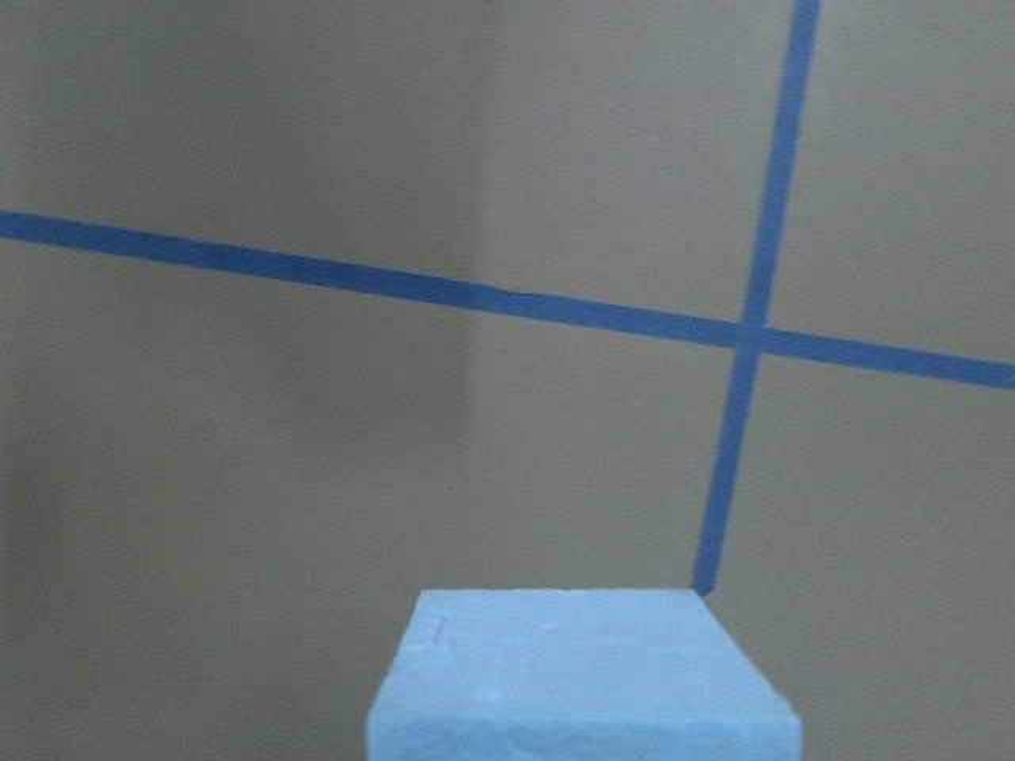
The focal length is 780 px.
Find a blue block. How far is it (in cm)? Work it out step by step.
Position in the image: (505, 674)
Edge pixels: (387, 675), (762, 675)
Apparent size = 762 - 387 = 375 px
Real size ≈ 4.9 cm
Distance = focal length · real size / apparent size = 780 · 4.9 / 375 = 10.2 cm
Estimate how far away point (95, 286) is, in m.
0.290
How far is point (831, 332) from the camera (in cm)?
30.7
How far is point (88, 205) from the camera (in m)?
0.287
